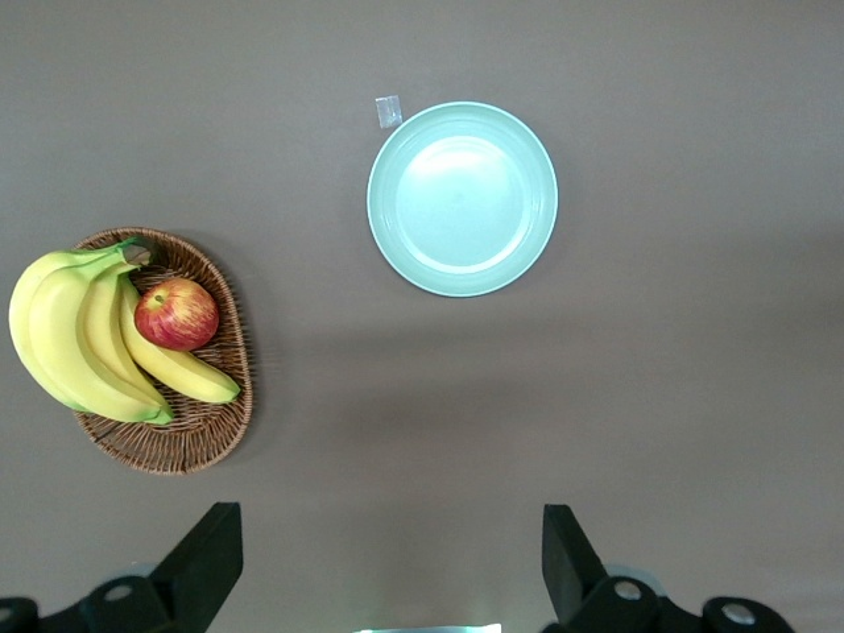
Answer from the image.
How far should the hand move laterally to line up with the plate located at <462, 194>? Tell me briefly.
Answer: Estimate: 4.8cm right.
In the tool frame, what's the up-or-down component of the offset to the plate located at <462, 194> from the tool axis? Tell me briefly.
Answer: About 16.4cm up.
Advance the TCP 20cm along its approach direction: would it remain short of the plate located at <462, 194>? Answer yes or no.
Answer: Yes
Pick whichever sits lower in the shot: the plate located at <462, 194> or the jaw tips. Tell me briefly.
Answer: The jaw tips are lower in the shot.
